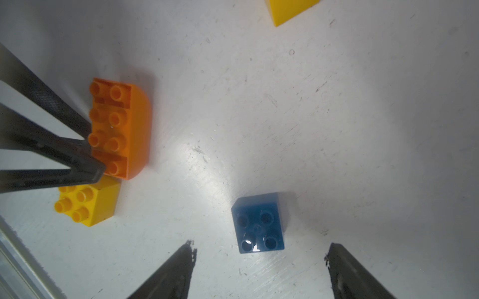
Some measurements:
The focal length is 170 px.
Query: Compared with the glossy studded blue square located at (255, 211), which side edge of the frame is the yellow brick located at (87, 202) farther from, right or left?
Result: right
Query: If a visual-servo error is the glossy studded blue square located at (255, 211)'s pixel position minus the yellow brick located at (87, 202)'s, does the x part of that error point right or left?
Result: right
